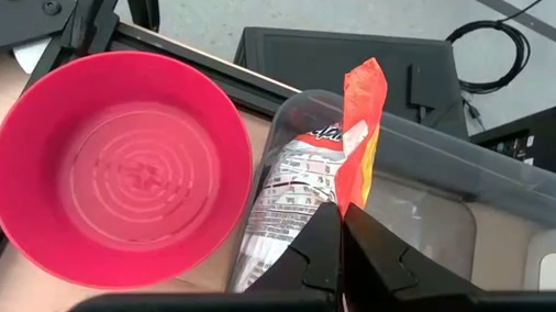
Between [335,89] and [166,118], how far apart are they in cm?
48.2

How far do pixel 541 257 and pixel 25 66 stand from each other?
0.368m

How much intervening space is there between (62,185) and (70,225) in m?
0.023

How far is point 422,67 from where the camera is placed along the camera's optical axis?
0.715 meters

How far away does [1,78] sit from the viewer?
0.696ft

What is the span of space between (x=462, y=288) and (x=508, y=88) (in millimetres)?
1638

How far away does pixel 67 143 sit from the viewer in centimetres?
20.4

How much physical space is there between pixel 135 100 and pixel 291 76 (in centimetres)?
45.5

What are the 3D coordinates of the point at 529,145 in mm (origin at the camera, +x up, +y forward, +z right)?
(23, 748, 556)

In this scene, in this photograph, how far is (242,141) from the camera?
0.196 meters

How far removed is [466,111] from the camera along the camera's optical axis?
4.285 feet

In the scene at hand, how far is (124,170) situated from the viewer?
0.214m

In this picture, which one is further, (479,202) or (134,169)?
(479,202)

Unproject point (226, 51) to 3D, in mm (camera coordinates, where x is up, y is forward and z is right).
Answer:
(335, 1143, -161)

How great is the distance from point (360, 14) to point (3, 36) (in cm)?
126.8

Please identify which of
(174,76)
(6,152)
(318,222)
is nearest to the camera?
(318,222)

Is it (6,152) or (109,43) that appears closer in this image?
(6,152)

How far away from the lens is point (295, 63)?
65.0 centimetres

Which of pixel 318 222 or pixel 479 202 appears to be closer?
pixel 318 222

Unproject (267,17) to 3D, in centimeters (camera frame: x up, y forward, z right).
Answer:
(47.0, 120.1, -3.4)

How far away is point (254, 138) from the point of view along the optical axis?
235 mm

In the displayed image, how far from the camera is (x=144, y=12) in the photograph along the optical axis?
11.32 inches

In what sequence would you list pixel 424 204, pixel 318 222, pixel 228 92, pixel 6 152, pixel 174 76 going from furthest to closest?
pixel 424 204 → pixel 228 92 → pixel 174 76 → pixel 6 152 → pixel 318 222
